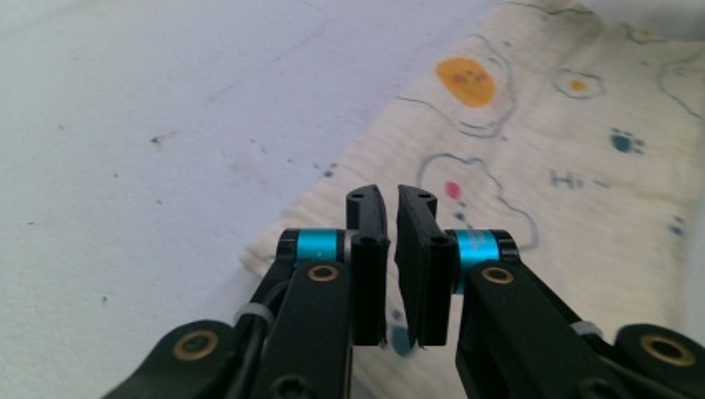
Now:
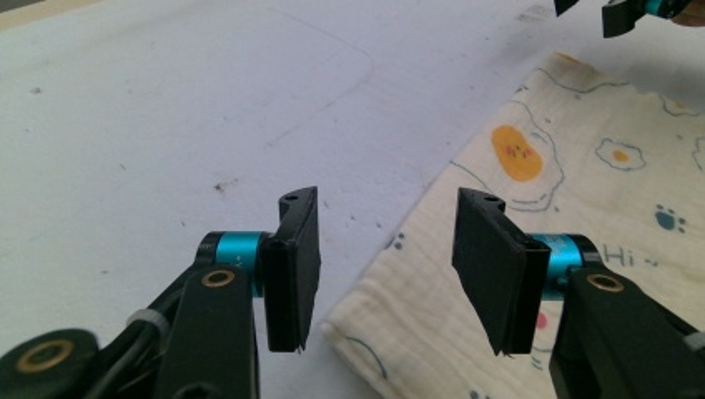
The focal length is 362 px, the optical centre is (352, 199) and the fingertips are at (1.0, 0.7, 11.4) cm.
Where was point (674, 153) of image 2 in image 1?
[637, 79]
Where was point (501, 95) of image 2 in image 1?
[458, 37]
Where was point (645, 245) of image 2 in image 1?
[597, 167]
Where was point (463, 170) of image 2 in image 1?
[408, 101]
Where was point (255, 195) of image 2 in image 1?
[192, 145]
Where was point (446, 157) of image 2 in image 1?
[393, 96]
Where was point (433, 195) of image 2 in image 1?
[374, 124]
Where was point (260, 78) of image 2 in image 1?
[208, 40]
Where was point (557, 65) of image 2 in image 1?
out of view
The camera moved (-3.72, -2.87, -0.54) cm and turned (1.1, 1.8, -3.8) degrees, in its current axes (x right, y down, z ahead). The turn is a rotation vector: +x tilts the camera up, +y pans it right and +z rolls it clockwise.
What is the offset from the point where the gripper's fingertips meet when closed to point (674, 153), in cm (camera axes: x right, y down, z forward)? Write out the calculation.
Match in image 1: (637, 79)
Lens distortion: small
With the camera's turn undone = (637, 79) rotated by (-1.1, -1.8, 3.8) degrees = (624, 108)
Disparity in x = 624 - 674 = -50 px
Pixels from centre = 624 - 352 = 272 px
Depth = (focal length * move right - pixels from centre * move ahead) / disparity = (362 * (-3.72) - 272 * (-0.54)) / (-50) = (-1346.64 - (-146.88)) / (-50) = -1199.76 / (-50) = 24.0 cm
Right of the camera ≈ 21.5 cm
Down from the camera ≈ -3.1 cm
From the fingertips = (right, down, depth) - fingertips = (21.5, -3.1, 24.0) - (1.0, 0.7, 11.4) = (20.5, -3.8, 12.6) cm
Between the fingers? no
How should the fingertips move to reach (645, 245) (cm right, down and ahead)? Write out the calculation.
Match in image 1: (597, 167)
Lens distortion: small
With the camera's turn undone = (597, 167) rotated by (-1.1, -1.8, 3.8) degrees = (582, 190)
Disparity in x = 582 - 645 = -63 px
Pixels from centre = 582 - 352 = 230 px
Depth = (focal length * move right - pixels from centre * move ahead) / disparity = (362 * (-3.72) - 230 * (-0.54)) / (-63) = (-1346.64 - (-124.2)) / (-63) = -1222.44 / (-63) = 19.4 cm
Right of the camera ≈ 15.9 cm
Down from the camera ≈ 2.5 cm
From the fingertips = (right, down, depth) - fingertips = (15.9, 2.5, 19.4) - (1.0, 0.7, 11.4) = (14.9, 1.8, 8.0) cm
Between the fingers? no
